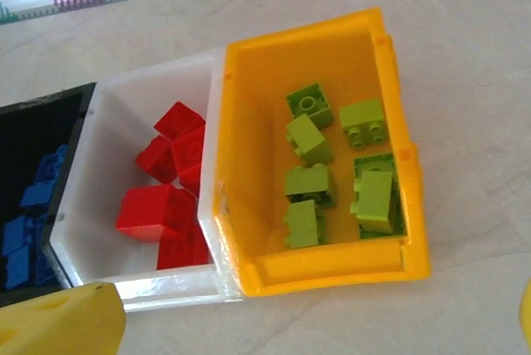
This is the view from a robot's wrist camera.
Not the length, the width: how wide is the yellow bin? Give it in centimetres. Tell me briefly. It's about 12.0 centimetres across.
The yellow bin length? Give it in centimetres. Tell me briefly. About 18.1 centimetres, I think.
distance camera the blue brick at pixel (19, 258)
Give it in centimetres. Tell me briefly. 32.3 centimetres.
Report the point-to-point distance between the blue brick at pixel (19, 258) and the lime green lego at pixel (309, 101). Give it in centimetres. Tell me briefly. Somewhere around 26.9 centimetres.
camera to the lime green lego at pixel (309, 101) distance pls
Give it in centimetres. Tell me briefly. It's roughly 32.5 centimetres from the lens.
